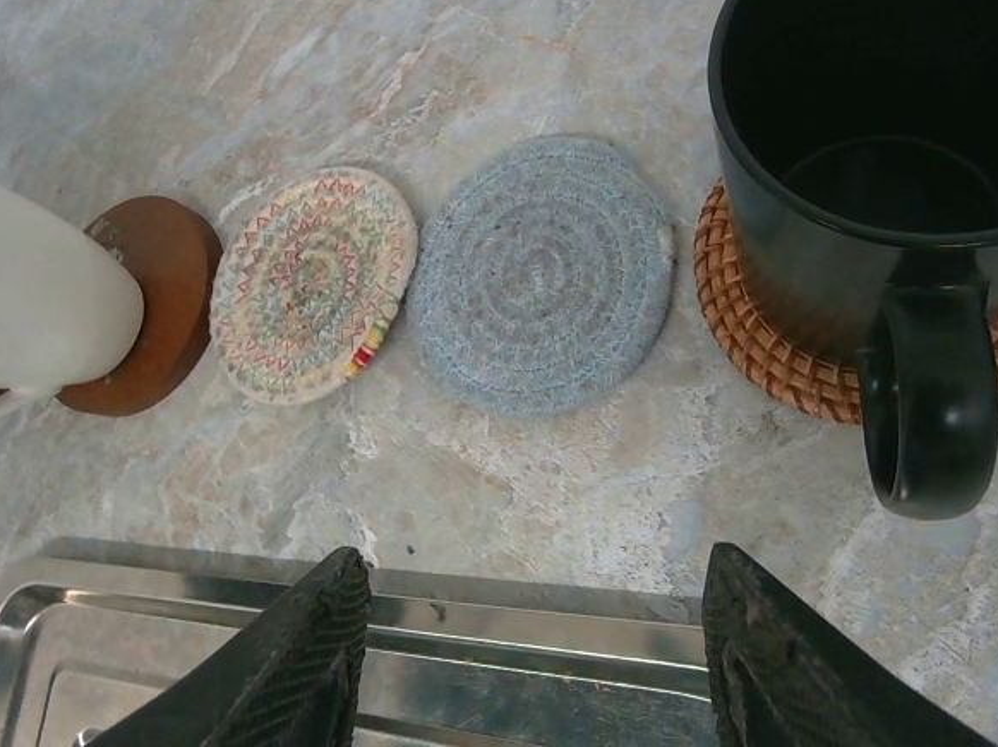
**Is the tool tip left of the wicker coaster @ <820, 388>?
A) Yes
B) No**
A) Yes

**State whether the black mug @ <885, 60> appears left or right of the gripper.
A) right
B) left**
A) right

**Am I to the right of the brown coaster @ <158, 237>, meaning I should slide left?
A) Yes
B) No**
A) Yes

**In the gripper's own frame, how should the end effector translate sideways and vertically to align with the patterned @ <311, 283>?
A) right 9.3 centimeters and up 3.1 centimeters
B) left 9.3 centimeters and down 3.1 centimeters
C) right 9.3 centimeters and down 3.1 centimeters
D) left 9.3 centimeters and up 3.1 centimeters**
B) left 9.3 centimeters and down 3.1 centimeters

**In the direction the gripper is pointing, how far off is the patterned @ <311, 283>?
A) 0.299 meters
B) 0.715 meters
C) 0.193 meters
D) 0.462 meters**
C) 0.193 meters

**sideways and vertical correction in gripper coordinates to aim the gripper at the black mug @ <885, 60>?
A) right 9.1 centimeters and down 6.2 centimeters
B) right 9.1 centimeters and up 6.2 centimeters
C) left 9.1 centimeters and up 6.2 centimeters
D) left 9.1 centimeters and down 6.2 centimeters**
B) right 9.1 centimeters and up 6.2 centimeters

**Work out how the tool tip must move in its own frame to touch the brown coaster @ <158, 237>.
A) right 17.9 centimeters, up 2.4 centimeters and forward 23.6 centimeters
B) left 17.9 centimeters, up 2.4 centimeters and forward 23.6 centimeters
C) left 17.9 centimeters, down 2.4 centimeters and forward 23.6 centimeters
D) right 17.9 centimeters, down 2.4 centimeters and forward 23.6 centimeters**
C) left 17.9 centimeters, down 2.4 centimeters and forward 23.6 centimeters

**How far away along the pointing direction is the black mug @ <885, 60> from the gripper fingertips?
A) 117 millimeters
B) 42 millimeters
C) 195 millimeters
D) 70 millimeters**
A) 117 millimeters

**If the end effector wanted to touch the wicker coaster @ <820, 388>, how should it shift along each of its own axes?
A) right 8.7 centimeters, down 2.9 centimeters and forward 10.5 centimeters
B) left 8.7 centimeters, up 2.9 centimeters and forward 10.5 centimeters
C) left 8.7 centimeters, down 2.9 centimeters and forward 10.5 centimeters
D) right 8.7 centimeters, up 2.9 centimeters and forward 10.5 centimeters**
A) right 8.7 centimeters, down 2.9 centimeters and forward 10.5 centimeters

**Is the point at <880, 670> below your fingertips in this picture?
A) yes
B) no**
A) yes

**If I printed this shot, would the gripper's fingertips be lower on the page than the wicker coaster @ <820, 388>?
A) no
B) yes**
B) yes

